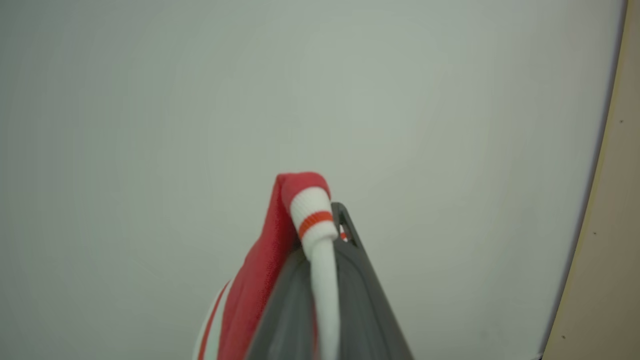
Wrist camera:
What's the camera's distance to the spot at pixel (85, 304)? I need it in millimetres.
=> 410
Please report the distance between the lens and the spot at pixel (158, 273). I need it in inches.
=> 17
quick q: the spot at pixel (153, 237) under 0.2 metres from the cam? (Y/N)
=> N
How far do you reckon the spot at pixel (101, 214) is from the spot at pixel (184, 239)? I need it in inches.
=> 6
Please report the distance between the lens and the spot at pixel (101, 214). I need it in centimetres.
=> 41
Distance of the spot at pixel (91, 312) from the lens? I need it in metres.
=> 0.41
